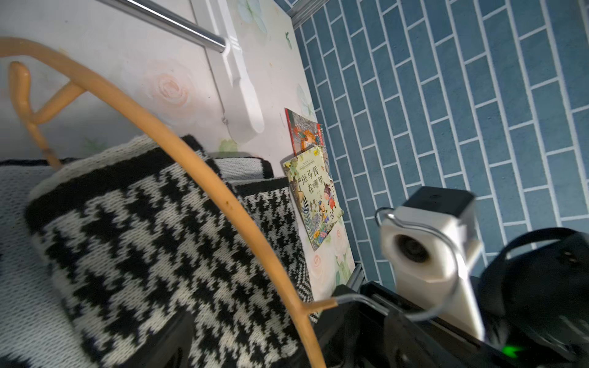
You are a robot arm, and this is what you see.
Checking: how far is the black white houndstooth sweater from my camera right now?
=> 131 mm or so.
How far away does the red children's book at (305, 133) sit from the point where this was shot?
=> I'd estimate 501 mm.
